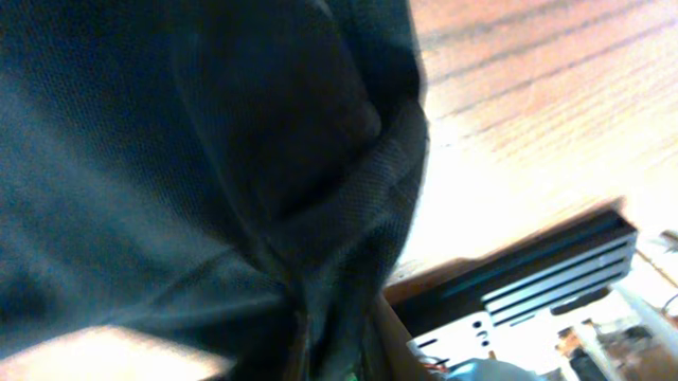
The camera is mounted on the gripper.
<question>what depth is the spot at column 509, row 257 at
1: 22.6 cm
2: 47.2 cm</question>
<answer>1</answer>
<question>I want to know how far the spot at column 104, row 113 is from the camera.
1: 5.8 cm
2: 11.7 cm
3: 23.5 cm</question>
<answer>2</answer>
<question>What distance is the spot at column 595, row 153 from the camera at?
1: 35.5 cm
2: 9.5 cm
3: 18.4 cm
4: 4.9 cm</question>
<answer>3</answer>
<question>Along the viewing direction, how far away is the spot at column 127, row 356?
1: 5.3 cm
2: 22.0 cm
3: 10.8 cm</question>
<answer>2</answer>
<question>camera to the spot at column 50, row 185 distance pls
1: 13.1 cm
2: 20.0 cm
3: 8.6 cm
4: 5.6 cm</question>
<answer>1</answer>
